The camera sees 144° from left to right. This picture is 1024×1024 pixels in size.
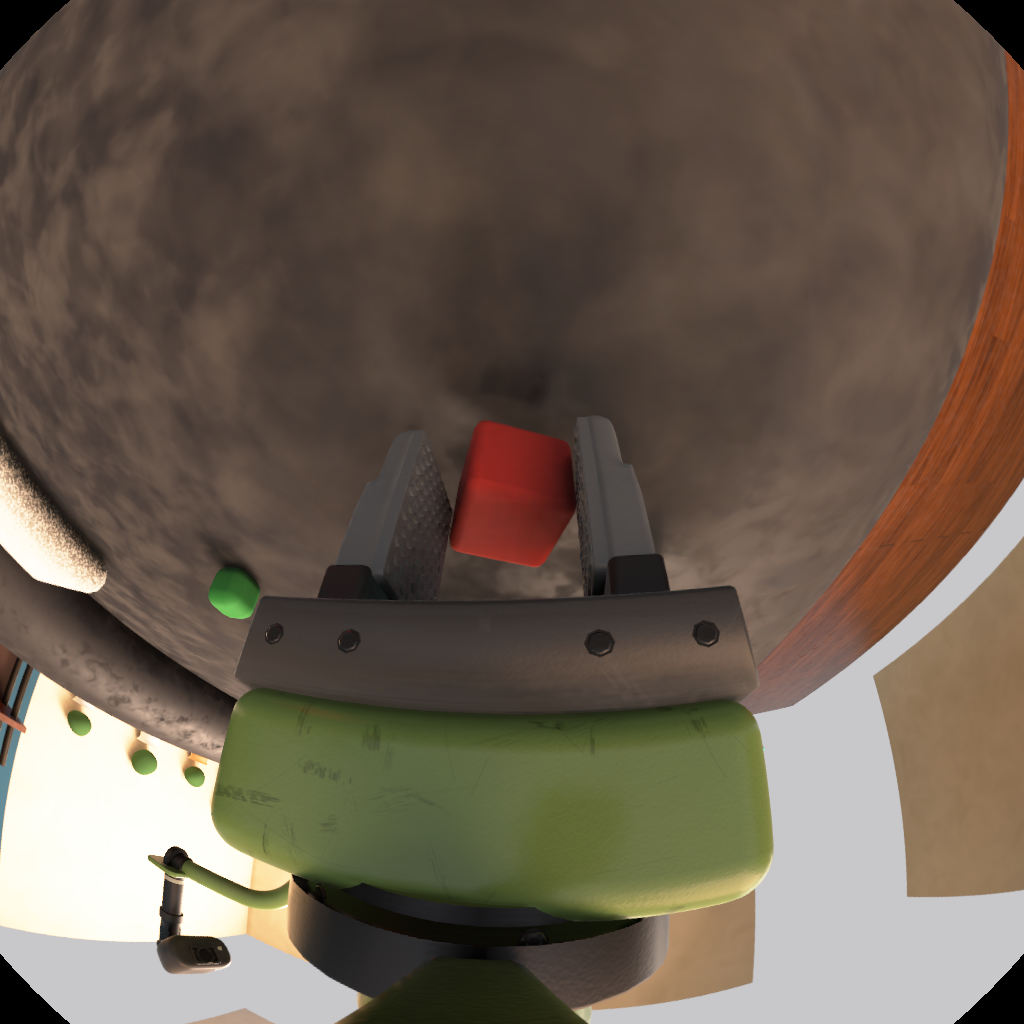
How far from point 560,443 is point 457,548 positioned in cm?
4.9

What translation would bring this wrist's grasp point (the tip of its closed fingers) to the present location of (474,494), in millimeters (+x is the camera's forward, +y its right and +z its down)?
(-18, -9, 9)

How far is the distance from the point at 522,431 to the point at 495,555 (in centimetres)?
4.2

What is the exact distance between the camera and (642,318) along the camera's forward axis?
4.78 inches

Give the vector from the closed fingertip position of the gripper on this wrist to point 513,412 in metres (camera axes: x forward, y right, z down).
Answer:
(0.023, 0.002, -0.024)

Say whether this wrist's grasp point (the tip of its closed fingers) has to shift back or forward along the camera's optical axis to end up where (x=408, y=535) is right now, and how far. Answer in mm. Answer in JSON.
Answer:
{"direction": "back", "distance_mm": 29}

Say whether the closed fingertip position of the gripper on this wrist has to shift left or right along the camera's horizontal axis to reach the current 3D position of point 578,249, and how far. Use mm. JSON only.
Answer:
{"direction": "right", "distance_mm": 22}

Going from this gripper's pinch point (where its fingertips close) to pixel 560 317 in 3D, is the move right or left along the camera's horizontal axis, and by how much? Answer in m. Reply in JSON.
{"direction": "right", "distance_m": 0.018}

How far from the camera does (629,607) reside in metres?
0.06

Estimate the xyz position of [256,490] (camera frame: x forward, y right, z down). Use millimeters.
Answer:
(191, -139, -12)

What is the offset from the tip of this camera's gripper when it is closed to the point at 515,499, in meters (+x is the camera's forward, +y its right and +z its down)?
(-0.016, 0.002, 0.010)

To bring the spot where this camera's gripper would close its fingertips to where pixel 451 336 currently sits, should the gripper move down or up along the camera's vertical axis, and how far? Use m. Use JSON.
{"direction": "up", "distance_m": 0.047}

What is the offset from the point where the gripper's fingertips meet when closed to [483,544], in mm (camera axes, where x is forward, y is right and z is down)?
(-1, -8, 24)

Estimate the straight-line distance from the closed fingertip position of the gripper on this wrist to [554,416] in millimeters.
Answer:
37

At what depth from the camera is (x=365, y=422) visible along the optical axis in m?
0.16

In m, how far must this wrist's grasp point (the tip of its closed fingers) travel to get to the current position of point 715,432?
0.09

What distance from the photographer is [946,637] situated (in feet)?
7.33

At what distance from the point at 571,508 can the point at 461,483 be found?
0.04 meters

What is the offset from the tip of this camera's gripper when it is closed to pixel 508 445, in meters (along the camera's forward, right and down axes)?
(-0.005, 0.000, -0.007)

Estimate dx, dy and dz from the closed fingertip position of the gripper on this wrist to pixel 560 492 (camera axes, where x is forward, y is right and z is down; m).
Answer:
(-0.013, 0.016, 0.008)
